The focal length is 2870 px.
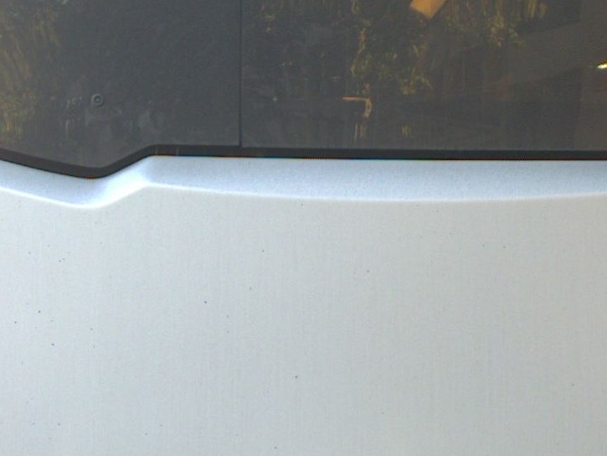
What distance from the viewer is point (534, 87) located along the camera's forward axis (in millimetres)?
6285

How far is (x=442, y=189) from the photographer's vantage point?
628cm

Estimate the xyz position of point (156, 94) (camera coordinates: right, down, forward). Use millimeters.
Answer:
(-321, -289, 6267)

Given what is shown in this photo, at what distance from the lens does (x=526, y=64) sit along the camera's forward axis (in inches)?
247

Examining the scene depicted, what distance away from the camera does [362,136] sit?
20.5 feet

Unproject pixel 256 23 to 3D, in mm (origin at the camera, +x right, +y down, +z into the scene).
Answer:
(-103, -445, 6311)

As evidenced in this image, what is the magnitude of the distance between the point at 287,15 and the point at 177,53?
26 cm

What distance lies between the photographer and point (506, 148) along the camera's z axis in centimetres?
632

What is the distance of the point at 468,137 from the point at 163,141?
26.3 inches

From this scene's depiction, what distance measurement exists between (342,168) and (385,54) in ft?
0.87

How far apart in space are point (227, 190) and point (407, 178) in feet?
1.31

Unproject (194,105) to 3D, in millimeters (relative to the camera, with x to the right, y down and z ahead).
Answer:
(-238, -267, 6289)

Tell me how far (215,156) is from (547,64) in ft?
2.47

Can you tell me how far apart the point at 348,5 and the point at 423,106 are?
0.89 feet

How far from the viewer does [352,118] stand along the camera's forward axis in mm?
6272

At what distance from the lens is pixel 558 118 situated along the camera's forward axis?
6284 mm

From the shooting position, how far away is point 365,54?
6327 mm

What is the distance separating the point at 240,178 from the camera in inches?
248
